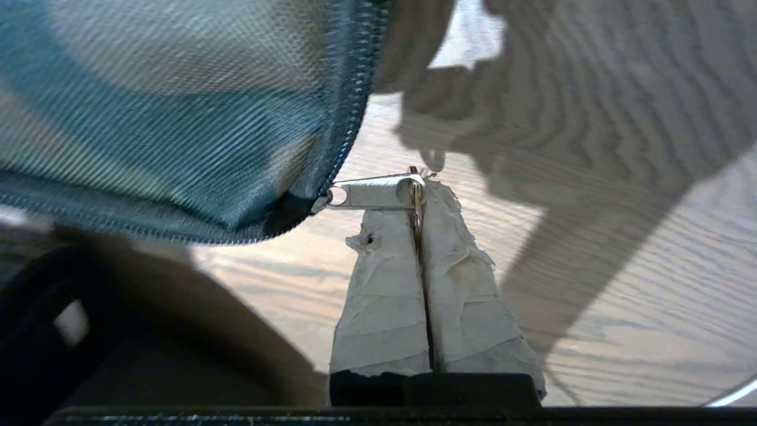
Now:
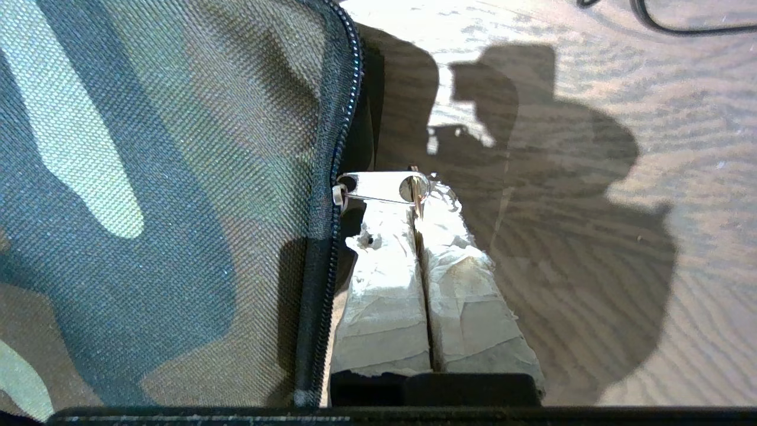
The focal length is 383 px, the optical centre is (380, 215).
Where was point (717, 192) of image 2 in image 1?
out of view
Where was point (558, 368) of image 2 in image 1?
[644, 165]
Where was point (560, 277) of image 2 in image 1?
[683, 30]
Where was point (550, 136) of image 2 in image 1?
out of view
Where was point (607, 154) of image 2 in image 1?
out of view
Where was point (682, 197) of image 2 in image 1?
out of view
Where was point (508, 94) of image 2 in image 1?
out of view
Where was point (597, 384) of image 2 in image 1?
[687, 185]
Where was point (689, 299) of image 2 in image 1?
out of view
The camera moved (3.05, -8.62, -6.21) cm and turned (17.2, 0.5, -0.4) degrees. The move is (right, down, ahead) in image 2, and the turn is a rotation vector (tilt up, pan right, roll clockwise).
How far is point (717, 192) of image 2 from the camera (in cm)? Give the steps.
Same point in image 1: out of view, so can't triangulate
Estimated depth ≈ 27.5 cm
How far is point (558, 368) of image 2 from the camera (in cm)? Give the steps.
Same point in image 1: (644, 165)
Lens distortion: small
Corrected for the turn = (644, 165) rotated by (-17.2, -0.5, 0.4) degrees = (641, 283)
Shift in y = 283 - 368 = -85 px
Pixels from centre = 283 - 215 = 68 px
Depth = (focal length * move down - pixels from centre * move ahead) / shift = (383 * (-8.62) - 68 * (-6.21)) / (-85) = (-3301.46 - (-422.28)) / (-85) = -2879.18 / (-85) = 33.9 cm
